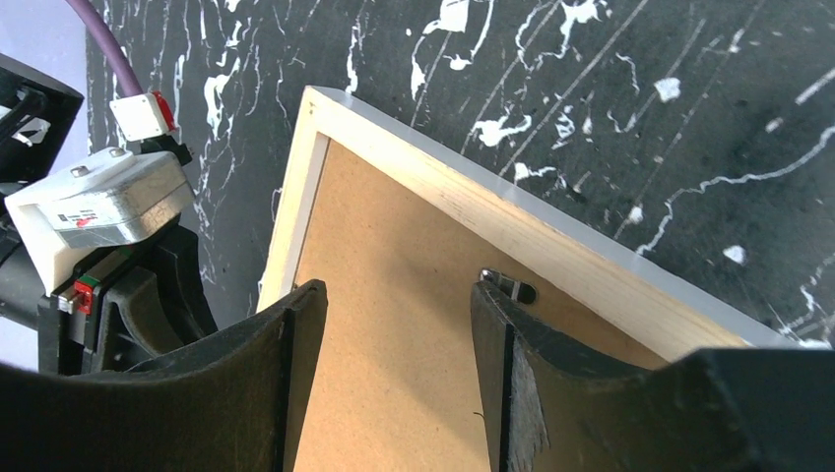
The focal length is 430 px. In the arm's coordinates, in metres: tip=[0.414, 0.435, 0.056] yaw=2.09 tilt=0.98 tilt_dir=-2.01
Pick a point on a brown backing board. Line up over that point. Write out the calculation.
Brown backing board: pixel (395, 256)
Where the gripper would land: (438, 278)
Error right in the image ≈ -0.021 m
Error up in the image ≈ 0.007 m
Image right, in the arm's axes = (cos(yaw), sin(yaw)) = (cos(2.09), sin(2.09)) = (-0.496, 0.868)
Image up, in the arm's axes = (-sin(yaw), cos(yaw)) = (-0.868, -0.496)
Move = error right · image right + error up · image up = -0.021 · (-0.496, 0.868) + 0.007 · (-0.868, -0.496) = (0.004, -0.022) m
Target = tip + move = (0.414, 0.435) + (0.004, -0.022) = (0.418, 0.413) m
Distance to move = √(0.004² + (-0.022)²) = 0.022 m
Lined up already (within 0.02 m)? 0.022 ≥ 0.02, so no
